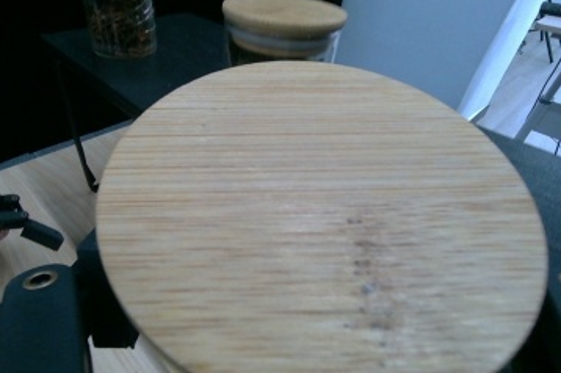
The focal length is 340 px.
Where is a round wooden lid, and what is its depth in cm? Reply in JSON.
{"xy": [320, 224], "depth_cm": 6.6}
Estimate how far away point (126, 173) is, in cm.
7.4
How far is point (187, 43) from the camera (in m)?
0.382
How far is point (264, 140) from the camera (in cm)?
8.0
